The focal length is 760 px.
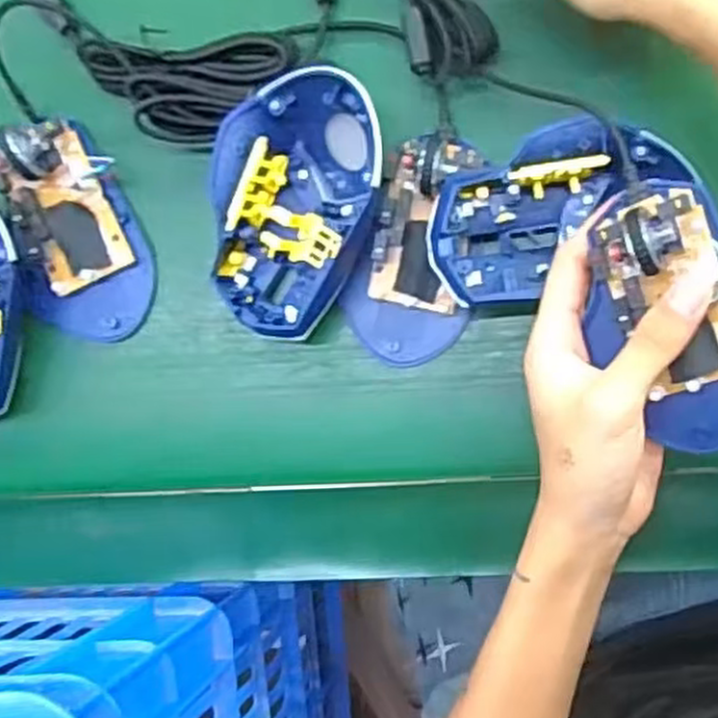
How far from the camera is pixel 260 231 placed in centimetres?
39.3

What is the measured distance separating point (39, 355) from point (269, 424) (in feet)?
0.404

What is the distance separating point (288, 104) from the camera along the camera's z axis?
0.378 m

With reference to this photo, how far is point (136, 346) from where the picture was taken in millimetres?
431

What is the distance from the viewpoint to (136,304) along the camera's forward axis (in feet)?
1.413

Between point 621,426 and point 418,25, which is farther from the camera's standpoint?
point 418,25

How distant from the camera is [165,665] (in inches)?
14.63

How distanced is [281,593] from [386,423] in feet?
0.671

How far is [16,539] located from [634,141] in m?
0.380

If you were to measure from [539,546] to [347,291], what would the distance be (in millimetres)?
159

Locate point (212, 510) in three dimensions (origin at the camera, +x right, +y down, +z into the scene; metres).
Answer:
(-0.076, 0.083, 0.412)

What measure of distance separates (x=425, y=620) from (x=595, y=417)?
0.259 metres

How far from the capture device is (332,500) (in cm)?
40.4

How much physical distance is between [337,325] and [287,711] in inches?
11.83

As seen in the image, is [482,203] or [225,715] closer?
[482,203]

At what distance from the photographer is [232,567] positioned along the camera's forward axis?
412mm

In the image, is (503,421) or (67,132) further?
(67,132)

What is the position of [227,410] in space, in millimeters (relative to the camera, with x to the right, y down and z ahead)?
(-68, 31, 423)

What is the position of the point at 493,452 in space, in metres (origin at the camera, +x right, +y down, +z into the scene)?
(0.072, 0.051, 0.394)

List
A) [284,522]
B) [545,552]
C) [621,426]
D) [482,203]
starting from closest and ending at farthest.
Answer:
[621,426]
[545,552]
[482,203]
[284,522]

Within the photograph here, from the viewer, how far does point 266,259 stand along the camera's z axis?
408 millimetres

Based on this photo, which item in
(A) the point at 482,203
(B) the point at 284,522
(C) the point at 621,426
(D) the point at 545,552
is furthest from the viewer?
(B) the point at 284,522

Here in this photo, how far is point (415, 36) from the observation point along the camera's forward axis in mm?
385
